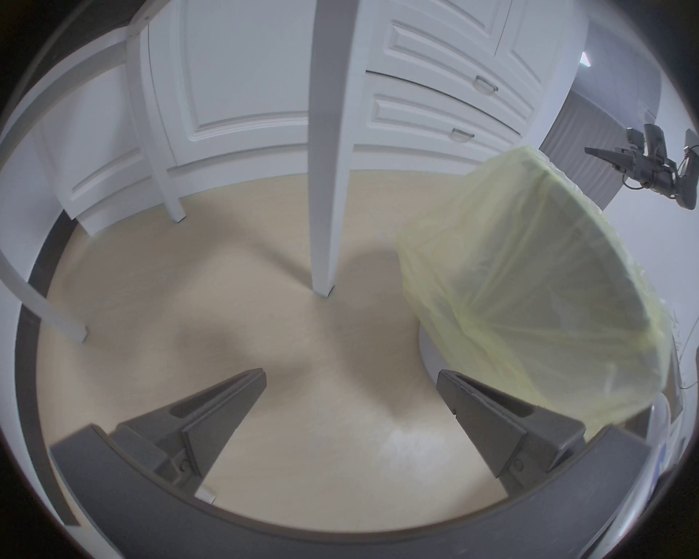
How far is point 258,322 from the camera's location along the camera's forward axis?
0.236 metres

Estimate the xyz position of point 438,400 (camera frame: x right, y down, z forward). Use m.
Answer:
(0.119, 0.160, 0.210)

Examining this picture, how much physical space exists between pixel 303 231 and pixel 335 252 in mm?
165

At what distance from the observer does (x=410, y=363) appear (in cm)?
23.5

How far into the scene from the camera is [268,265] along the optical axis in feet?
0.942

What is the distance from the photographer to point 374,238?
35.4 cm

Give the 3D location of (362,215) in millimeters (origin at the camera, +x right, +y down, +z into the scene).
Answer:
(28, -140, 389)

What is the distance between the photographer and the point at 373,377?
0.723 ft

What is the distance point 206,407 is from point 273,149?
494 millimetres

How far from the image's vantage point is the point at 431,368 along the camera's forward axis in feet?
0.733

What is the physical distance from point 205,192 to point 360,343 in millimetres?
499

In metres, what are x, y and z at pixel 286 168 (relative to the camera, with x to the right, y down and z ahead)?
(-0.160, -0.287, 0.426)

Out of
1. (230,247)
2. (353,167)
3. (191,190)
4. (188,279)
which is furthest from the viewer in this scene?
(353,167)

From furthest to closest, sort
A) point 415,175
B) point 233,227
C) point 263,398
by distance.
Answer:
point 415,175, point 233,227, point 263,398

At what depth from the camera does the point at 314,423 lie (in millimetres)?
182

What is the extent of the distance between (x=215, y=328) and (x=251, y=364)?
74 mm

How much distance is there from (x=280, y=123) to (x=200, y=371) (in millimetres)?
478

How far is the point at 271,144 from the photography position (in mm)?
353

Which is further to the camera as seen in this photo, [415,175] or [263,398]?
[415,175]

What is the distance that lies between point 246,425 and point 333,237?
0.762 feet

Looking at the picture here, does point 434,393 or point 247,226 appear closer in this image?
point 434,393

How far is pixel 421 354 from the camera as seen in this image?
241 millimetres

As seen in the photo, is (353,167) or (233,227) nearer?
(233,227)
